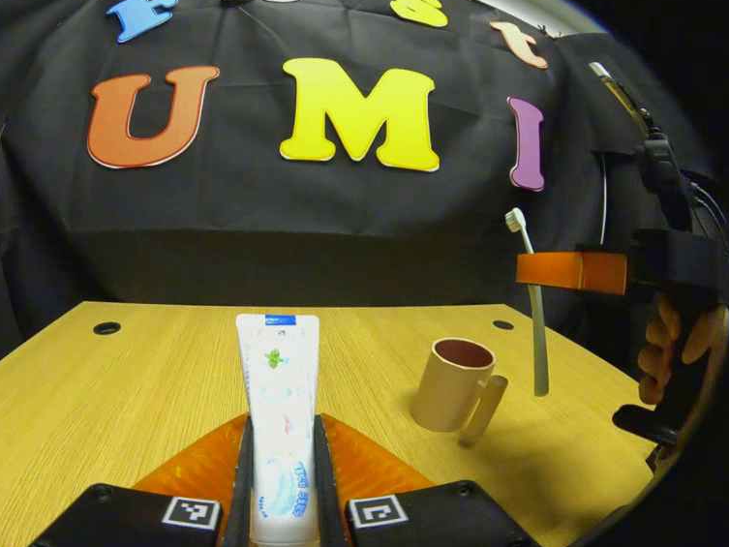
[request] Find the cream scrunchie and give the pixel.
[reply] not found
[request] Need the closer of the spot at column 140, row 357 and the toothpaste to the camera.
[reply] the toothpaste
[request] The desktop seen at column 76, row 413 and the spot at column 230, row 295: which is further from the camera?
[reply] the spot at column 230, row 295
[request] At which pixel can you see the cup, and how far away, in millimeters?
[reply] column 452, row 384, 282 mm
